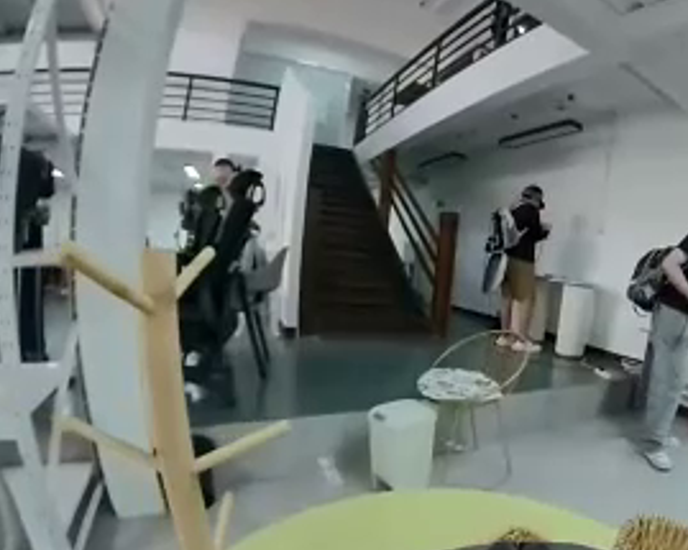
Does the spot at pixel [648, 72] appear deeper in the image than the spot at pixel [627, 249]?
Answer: no
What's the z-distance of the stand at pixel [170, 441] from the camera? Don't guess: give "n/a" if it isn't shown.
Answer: 0.7 feet or so.
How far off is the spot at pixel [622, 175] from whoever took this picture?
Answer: The spot at pixel [622, 175] sits about 10.0 feet away.
